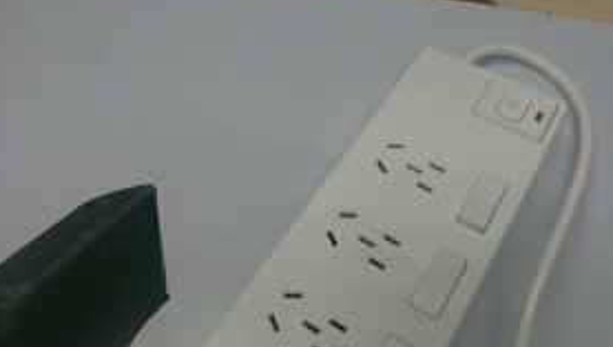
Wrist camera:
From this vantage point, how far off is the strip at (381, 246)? 0.212 m
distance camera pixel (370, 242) 0.214 m
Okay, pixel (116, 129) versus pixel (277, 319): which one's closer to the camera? pixel (277, 319)
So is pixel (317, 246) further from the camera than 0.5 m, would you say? no
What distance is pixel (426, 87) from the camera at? 0.253 m
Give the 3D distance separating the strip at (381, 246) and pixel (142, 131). 0.164 m
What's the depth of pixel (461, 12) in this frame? 0.311 m
